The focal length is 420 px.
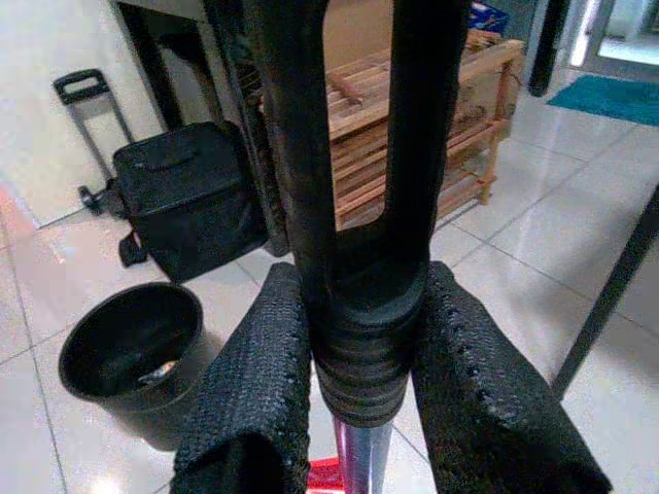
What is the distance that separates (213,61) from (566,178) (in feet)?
3.381

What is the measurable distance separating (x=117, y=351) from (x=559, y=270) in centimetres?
100.1

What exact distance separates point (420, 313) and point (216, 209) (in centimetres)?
103.1

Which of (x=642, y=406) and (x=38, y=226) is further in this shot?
(x=38, y=226)

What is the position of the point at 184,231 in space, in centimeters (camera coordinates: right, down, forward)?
(-36.2, -2.8, 104.8)

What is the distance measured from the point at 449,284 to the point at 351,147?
97.9cm

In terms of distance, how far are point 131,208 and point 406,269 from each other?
106.9 centimetres

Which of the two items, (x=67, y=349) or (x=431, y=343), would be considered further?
(x=67, y=349)

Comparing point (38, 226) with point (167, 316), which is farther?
point (38, 226)

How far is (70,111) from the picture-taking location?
1282mm

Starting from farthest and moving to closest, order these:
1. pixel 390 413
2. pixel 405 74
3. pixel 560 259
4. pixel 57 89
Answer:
pixel 57 89 → pixel 560 259 → pixel 390 413 → pixel 405 74

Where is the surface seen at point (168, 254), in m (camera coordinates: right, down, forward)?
(-0.416, 0.033, 1.081)

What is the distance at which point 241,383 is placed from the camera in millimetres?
61

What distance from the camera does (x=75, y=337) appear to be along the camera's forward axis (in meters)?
0.740

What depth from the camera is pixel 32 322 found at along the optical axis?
108.9cm

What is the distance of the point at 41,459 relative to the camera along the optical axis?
2.726 ft

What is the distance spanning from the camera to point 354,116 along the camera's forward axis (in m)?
0.791

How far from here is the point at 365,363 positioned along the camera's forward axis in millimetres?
84

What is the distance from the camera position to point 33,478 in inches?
31.86

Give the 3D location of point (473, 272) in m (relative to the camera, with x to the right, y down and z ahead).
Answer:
(0.356, 0.074, 1.025)

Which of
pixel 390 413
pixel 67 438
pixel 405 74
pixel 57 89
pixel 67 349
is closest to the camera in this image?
pixel 405 74

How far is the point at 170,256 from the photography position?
3.559 ft
